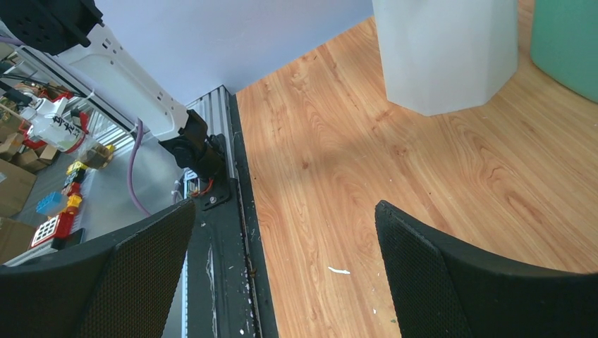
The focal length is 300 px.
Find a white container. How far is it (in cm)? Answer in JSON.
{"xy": [447, 39], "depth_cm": 40.2}
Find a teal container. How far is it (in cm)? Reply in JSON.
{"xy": [563, 51], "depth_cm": 40.3}
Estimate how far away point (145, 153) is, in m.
0.839
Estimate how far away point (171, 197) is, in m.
0.680
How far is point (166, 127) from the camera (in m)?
0.520
